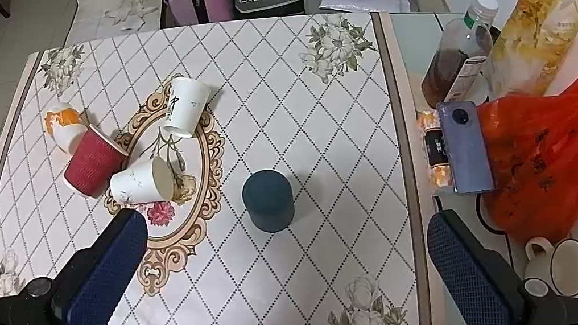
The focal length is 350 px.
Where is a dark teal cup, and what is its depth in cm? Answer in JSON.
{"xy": [267, 200], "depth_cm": 43.5}
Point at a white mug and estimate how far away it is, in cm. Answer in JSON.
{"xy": [567, 264], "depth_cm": 35.4}
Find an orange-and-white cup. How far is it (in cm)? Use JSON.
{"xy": [64, 123], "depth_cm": 54.2}
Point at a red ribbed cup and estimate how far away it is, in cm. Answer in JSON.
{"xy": [93, 160], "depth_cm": 50.9}
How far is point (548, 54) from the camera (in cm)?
42.9
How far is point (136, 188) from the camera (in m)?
0.488
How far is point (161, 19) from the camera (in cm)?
117.3
